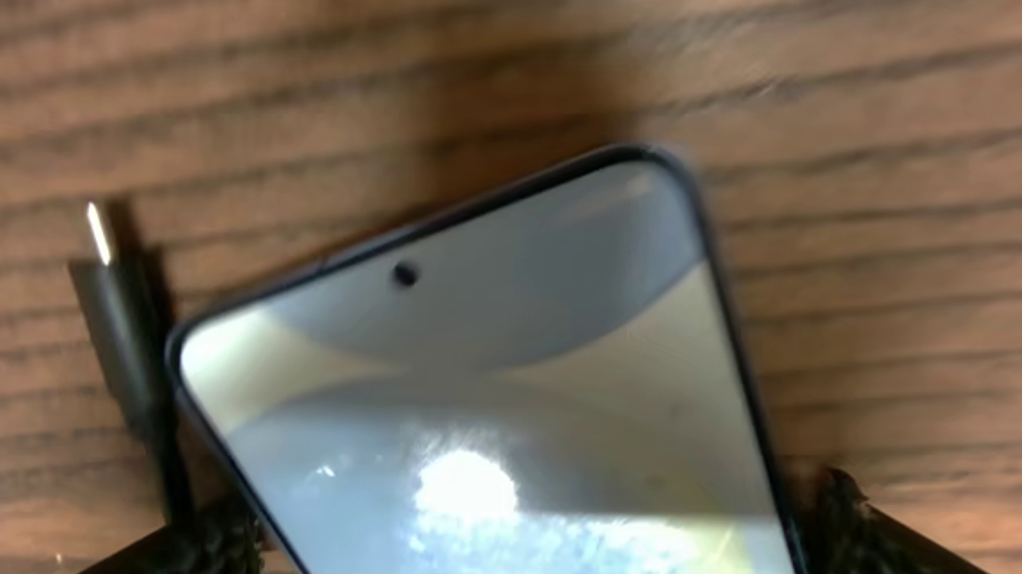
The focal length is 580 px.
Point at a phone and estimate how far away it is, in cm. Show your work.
Pixel: (471, 402)
Edge pixels: (265, 518), (753, 381)
Size in the image = √((753 − 265)² + (518 − 381)²) = 507 px
Actual size ≈ 7.9 cm
Distance from the camera = focal length × actual size / size in the image = 580 × 7.9 / 507 = 9.0 cm
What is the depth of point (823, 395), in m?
0.089
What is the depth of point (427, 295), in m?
0.081
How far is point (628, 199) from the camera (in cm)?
7.6
